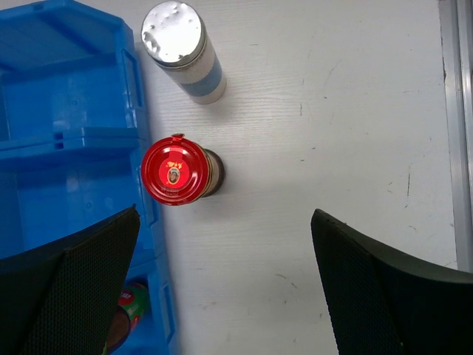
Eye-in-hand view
I want to know the distance between the gripper fingertips and the silver-topped bottle located at column 176, row 41. I need it in m. Reply in plain English.
Answer:
The separation between the fingertips and the silver-topped bottle located at column 176, row 41 measures 0.186 m.
Could you work out how far sideways the hand has to go to line up with the blue bin located at column 75, row 137 (m)? Reply in plain English.
Answer:
Seen from the wrist camera, the blue bin located at column 75, row 137 is offset from the fingertips by 0.170 m left.
Say the depth of the blue bin located at column 75, row 137. I need it in m. Reply in plain English.
Answer:
The blue bin located at column 75, row 137 lies at roughly 0.311 m from the camera.
